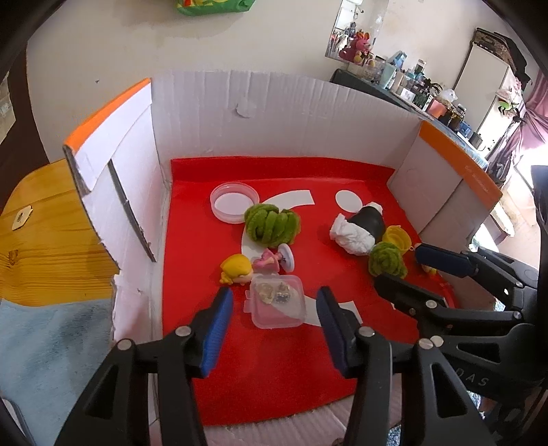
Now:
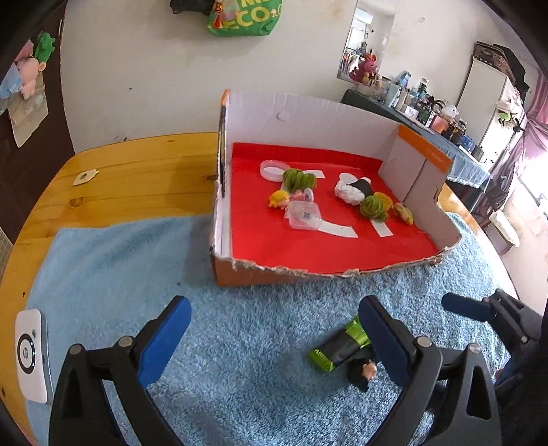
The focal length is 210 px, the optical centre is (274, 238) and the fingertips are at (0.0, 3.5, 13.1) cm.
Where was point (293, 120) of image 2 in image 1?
[262, 115]
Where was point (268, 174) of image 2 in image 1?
[223, 214]
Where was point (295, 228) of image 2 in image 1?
[262, 326]
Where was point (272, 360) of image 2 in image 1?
out of view
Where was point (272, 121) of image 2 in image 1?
[227, 119]
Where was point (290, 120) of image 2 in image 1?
[257, 115]
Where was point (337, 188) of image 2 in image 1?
[334, 232]
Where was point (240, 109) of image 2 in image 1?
[174, 104]
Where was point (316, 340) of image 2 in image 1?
out of view
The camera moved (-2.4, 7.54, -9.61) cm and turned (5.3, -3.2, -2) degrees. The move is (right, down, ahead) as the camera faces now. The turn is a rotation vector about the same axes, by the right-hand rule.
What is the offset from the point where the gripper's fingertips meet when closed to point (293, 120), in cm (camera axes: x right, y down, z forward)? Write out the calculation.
In image 1: (262, 115)
Lens distortion: too large to triangulate
Depth: about 26.2 cm
Right of the camera: about 2.6 cm
Down from the camera: about -16.5 cm
From the fingertips = (right, down, depth) - fingertips = (2.6, -16.5, 26.2) - (0.0, 3.5, 13.1) = (2.6, -20.0, 13.1) cm
Would closing now pinch that exact spot? no
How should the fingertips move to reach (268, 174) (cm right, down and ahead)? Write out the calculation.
In image 1: (223, 214)
Lens distortion: small
Without the rotation = (223, 214) rotated by (-5.3, 3.2, 2) degrees = (236, 232)
Disparity in y = 232 - 174 = 58 px
Pixels from centre = 232 - 238 = -6 px
Depth = (focal length * move down - pixels from centre * move ahead) / disparity = (210 * 7.54 - (-6) * (-9.61)) / 58 = (1583.4 - 57.66) / 58 = 1525.74 / 58 = 26.3 cm
Right of the camera = (x - centre x) * depth / focal length = (268 - 274) * 26.3 / 210 = -0.8 cm
Down from the camera = (y - centre y) * depth / focal length = (174 - 238) * 26.3 / 210 = -8.0 cm
From the fingertips = (right, down, depth) - fingertips = (-0.8, -8.0, 26.3) - (0.0, 3.5, 13.1) = (-0.8, -11.5, 13.2) cm
Would closing now pinch that exact spot? no
